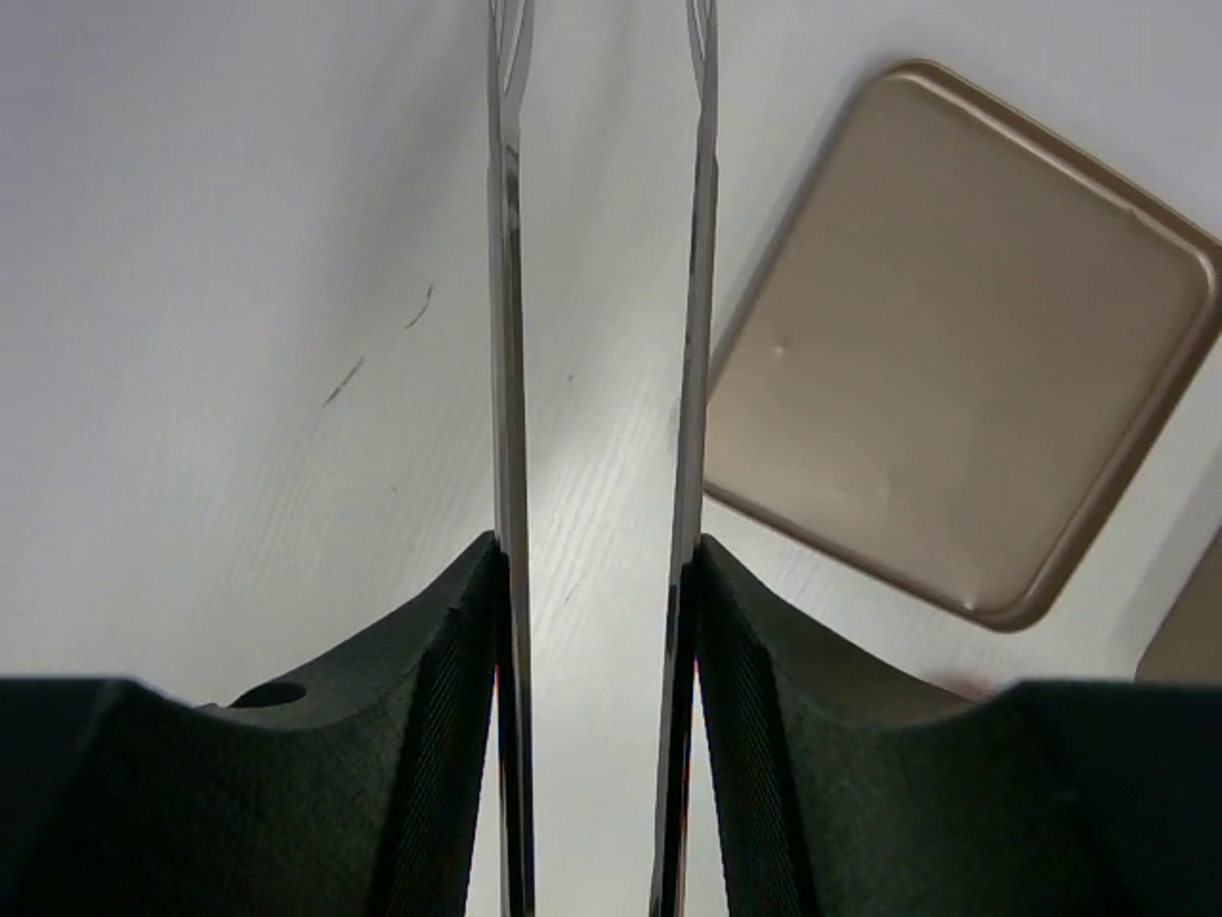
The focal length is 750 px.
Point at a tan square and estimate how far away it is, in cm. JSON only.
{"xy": [982, 323], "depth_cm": 30.9}
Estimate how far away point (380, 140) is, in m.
0.275
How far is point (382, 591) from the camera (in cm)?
31.2
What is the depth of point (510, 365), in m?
0.296
